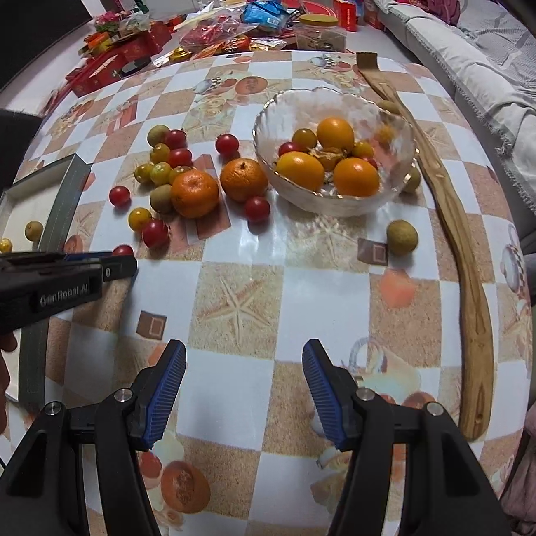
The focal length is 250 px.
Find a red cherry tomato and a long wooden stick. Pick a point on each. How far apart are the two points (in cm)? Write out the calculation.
Red cherry tomato: pixel (257, 209), depth ≈ 18.3 cm
Long wooden stick: pixel (443, 196), depth ≈ 16.4 cm
Offset across the image ≈ 16.8 cm
Depth offset = 18.3 - 16.4 = 1.9 cm
Distance = sqrt(offset across the image^2 + depth offset^2) = sqrt(16.8^2 + 1.9^2) = 16.9 cm
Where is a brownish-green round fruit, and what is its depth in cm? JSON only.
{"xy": [161, 196], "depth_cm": 20.0}
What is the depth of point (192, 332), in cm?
18.1
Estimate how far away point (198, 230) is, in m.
0.21
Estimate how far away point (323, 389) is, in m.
0.09
